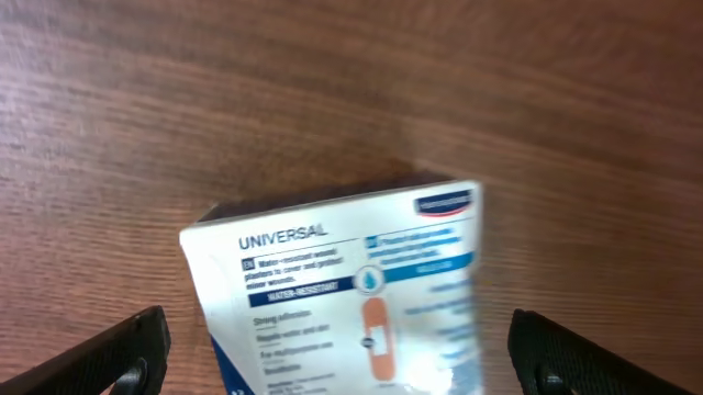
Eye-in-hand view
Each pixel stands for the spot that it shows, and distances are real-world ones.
Straight-line distance, the point at 442,167 to the point at 403,252: 2.2 inches.
The range from the camera to the point at 442,167 is 5.5 inches.
The camera's distance to the point at 104,359 comes out to 2.7 inches.
In this photo, of the point at 403,252 and the point at 363,17, the one closer to the camera is the point at 403,252.
Measured from the camera, the point at 81,319 is 4.9 inches away.
The distance from the camera to the point at 285,37 is 4.9 inches.
